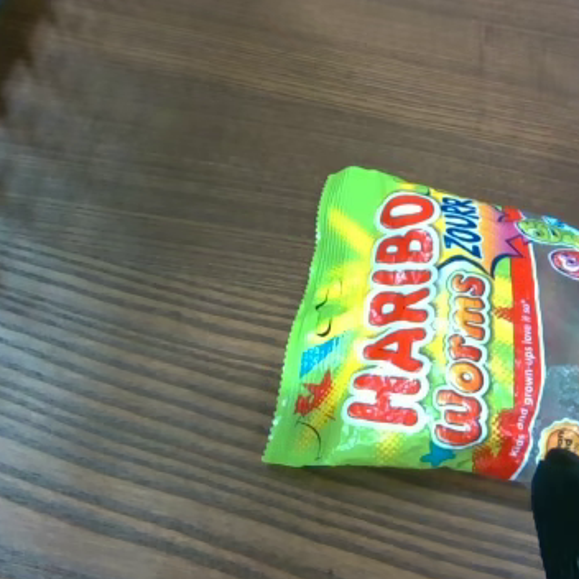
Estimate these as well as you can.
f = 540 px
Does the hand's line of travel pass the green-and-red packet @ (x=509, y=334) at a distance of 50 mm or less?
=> no
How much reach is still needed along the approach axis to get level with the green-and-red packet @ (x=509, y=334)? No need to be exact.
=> The forward offset of the green-and-red packet @ (x=509, y=334) from the gripper's fingertips along the gripper's pointing direction is 0.09 m.
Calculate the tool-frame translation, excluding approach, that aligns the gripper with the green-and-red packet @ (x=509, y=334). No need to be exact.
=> To line the gripper up with the green-and-red packet @ (x=509, y=334) in its own frame, it should move 0.09 m right and 0.02 m down.
